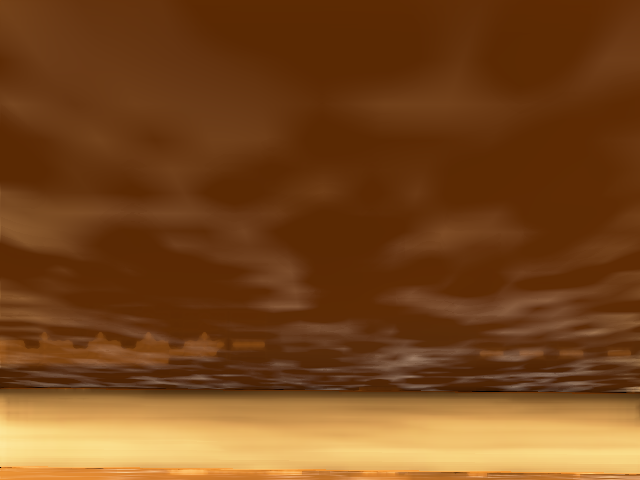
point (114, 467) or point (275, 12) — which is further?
point (114, 467)

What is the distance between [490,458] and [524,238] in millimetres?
542

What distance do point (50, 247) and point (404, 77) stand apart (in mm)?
175

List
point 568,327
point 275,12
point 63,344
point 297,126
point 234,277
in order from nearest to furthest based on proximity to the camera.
point 275,12 → point 297,126 → point 234,277 → point 568,327 → point 63,344

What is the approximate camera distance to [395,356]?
45.3cm

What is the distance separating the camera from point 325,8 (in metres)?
0.101

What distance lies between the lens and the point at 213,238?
210 millimetres

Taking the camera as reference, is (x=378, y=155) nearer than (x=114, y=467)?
Yes

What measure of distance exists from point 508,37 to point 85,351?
0.440m

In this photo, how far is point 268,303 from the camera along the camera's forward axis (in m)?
0.299

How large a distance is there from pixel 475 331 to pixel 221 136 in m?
0.274

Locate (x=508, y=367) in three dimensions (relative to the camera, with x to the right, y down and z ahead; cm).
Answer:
(18.6, 12.6, 50.2)

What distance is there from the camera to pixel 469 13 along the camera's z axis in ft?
0.336

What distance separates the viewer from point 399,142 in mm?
145

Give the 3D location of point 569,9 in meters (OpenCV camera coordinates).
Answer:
(0.050, -0.046, 0.101)

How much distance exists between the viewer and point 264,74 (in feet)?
0.391

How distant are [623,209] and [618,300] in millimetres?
128

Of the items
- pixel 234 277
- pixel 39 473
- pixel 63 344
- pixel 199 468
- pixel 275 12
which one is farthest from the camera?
pixel 199 468

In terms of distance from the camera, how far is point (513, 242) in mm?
211

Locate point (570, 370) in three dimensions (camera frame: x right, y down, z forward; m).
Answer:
(0.254, 0.132, 0.515)

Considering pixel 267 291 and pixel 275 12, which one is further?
pixel 267 291

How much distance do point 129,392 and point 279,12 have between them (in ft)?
2.245

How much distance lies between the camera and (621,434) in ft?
2.164
